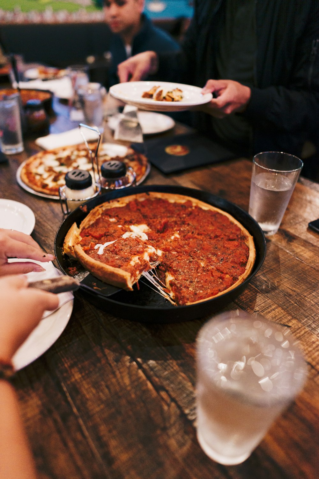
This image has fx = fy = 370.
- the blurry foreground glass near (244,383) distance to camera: 0.37 meters.
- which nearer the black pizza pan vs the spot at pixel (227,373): The spot at pixel (227,373).
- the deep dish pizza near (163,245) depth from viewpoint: 0.61 meters.
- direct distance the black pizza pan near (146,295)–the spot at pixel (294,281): 0.24 meters.
